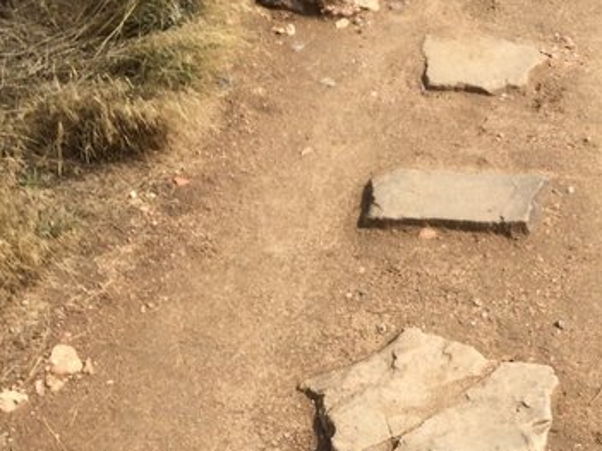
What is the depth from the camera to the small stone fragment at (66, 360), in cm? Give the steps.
Edge pixels: (48, 361), (83, 361)
True size across the line of sight: about 10.5 cm
Size in pixels = 83 - 48 = 35 px
Focal length: about 1040 px
Depth = focal length * true size / size in pixels = 1040 * 10.5 / 35 = 312.0 cm
